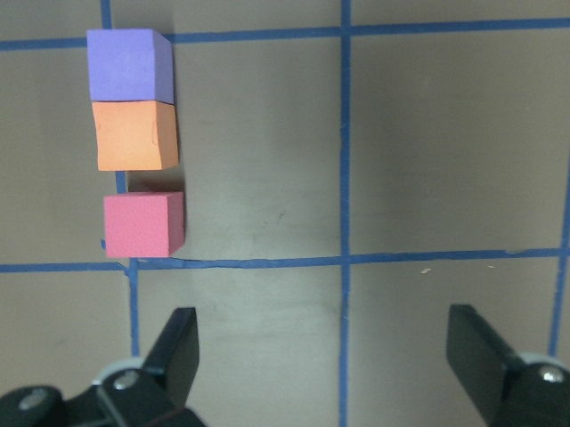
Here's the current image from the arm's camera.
Q1. From the tips of the fingers, how far forward along the approach axis is the purple block at x=129, y=60 (cm)? Number only.
A1. 22.7

Q2. I need to point straight at the orange block at x=137, y=140. How much left/right, how much up/down (cm)? Number only. Positive means left and down.
A2. 15.5, -5.7

Q3. How far ahead of the fingertips, in the direction they point, is the orange block at x=137, y=140 (cm)? Number only.
A3. 22.6

Q4. Give the up/down error between the gripper's forward axis and the purple block at x=129, y=60, measured in the wrist camera view. Measure in cm. Number only. Use signs: + is down.
A4. -12.6

